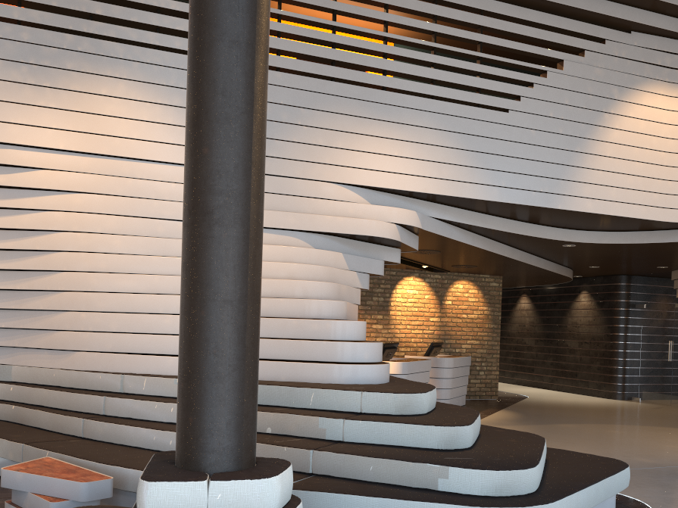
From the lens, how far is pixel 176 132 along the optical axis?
258 inches

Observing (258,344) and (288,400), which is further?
(288,400)

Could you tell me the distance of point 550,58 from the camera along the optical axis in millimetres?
8373

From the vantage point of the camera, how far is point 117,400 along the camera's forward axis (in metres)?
5.48

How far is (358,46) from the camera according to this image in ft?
24.1

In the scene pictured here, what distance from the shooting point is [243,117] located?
10.2ft

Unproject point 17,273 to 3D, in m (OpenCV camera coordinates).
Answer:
(-2.97, 0.19, 6.20)

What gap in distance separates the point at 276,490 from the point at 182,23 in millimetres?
5131

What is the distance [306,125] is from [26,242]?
293cm

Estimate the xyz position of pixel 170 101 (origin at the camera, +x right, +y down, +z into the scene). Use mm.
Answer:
(-1591, -1425, 6552)

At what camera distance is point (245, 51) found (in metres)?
3.13

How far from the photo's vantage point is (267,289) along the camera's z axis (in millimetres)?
6132

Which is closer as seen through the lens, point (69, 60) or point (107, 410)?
point (107, 410)

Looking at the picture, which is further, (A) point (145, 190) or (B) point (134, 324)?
(A) point (145, 190)

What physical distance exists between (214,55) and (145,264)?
3.47m

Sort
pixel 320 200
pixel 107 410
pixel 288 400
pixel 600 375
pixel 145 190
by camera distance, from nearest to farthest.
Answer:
pixel 288 400 → pixel 107 410 → pixel 145 190 → pixel 320 200 → pixel 600 375

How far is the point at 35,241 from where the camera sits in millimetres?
6124

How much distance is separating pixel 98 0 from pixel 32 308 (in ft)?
9.59

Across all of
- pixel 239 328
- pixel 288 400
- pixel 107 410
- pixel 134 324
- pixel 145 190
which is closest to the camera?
pixel 239 328

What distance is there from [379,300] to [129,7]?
7.45 meters

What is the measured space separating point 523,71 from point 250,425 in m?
9.82

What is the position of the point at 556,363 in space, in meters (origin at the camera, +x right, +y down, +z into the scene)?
(5.25, 2.64, 15.90)

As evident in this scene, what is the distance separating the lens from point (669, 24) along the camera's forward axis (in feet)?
28.7
